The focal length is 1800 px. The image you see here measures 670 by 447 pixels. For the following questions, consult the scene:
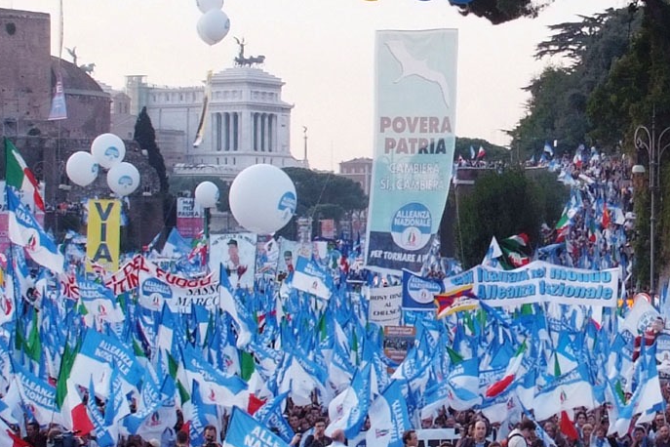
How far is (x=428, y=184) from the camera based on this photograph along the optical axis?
16.3m

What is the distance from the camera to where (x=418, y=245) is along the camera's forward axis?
54.0 feet

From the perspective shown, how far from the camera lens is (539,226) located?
160 ft

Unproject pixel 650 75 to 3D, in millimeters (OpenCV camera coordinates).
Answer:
(6538, -3067, 37501)

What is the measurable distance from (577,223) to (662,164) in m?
7.52

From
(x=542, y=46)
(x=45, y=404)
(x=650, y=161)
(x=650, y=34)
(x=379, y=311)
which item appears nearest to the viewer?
(x=45, y=404)

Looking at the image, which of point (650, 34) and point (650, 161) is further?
point (650, 34)

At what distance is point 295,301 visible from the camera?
90.1 feet

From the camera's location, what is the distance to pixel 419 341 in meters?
18.6

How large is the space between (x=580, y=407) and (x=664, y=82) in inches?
842

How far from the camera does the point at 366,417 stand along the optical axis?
13.8m

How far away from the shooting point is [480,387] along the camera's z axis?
16.1 meters

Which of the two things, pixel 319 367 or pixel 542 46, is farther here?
pixel 542 46

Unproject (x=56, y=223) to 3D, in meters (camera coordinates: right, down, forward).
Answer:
(-11.77, -0.02, 75.88)

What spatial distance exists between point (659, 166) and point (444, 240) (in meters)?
17.9

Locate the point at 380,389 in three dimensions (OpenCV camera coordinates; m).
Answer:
(0.35, 1.29, 13.97)

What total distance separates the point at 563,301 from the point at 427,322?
184cm

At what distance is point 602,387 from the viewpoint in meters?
16.3

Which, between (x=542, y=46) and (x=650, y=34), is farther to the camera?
(x=542, y=46)

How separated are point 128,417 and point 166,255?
2102 centimetres

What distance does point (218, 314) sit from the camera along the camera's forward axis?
21081 mm

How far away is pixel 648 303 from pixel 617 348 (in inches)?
142

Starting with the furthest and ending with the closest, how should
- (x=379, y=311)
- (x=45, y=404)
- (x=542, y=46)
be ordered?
(x=542, y=46), (x=379, y=311), (x=45, y=404)
